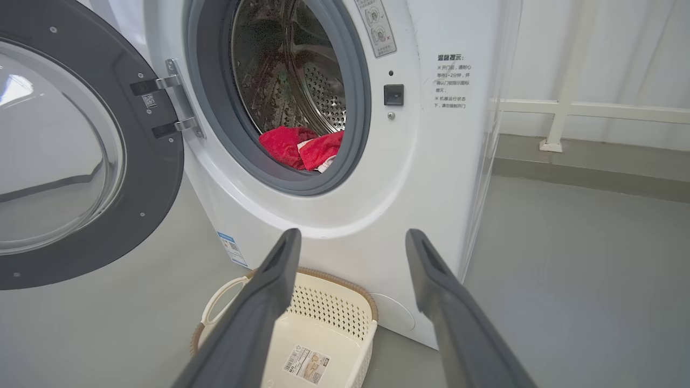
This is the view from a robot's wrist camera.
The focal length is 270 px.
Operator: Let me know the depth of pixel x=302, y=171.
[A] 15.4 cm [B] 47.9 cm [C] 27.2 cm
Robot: B
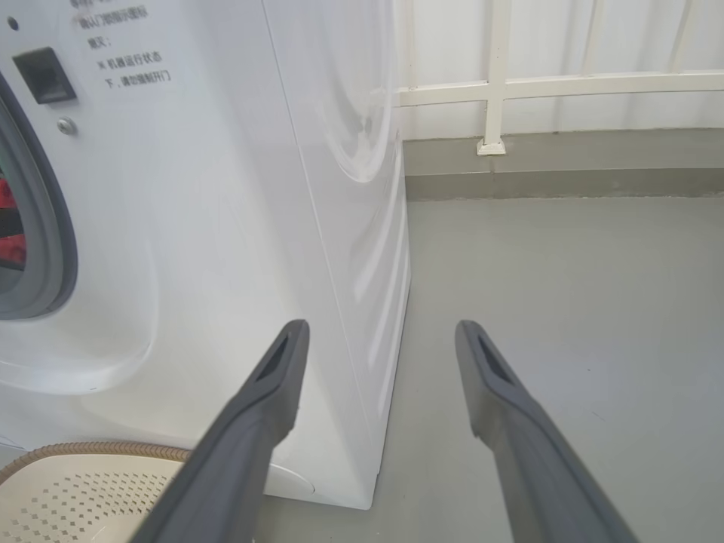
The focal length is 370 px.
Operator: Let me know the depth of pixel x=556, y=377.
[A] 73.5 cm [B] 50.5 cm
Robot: B
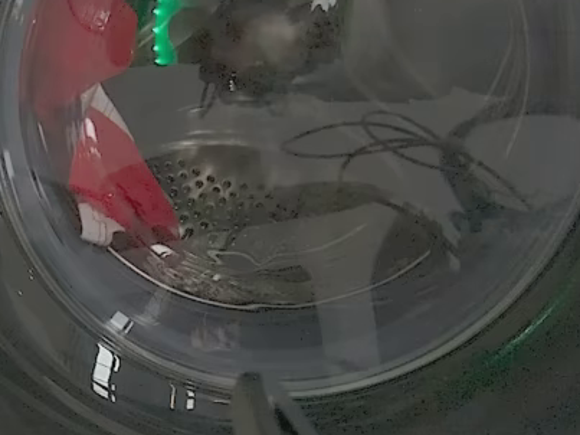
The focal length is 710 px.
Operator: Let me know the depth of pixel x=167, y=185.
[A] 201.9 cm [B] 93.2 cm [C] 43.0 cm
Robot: C
